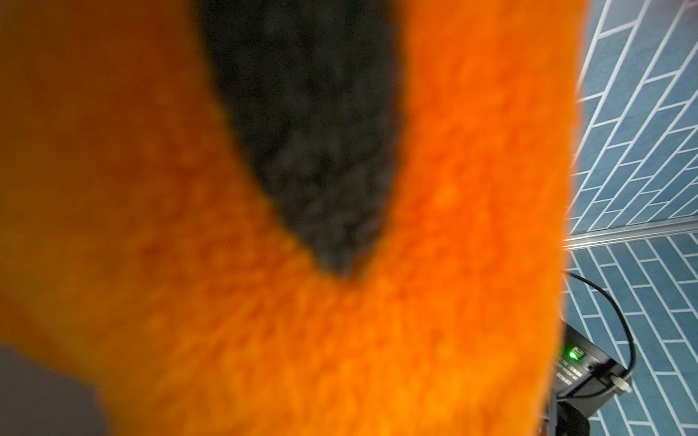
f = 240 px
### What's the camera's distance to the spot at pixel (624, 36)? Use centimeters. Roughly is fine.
36 cm

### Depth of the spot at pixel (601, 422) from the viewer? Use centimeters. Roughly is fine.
68 cm

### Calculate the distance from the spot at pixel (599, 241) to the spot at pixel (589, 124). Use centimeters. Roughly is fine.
81 cm

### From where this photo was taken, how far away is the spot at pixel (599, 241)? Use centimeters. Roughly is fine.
100 cm

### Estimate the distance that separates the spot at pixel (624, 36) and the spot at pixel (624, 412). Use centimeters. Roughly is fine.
87 cm

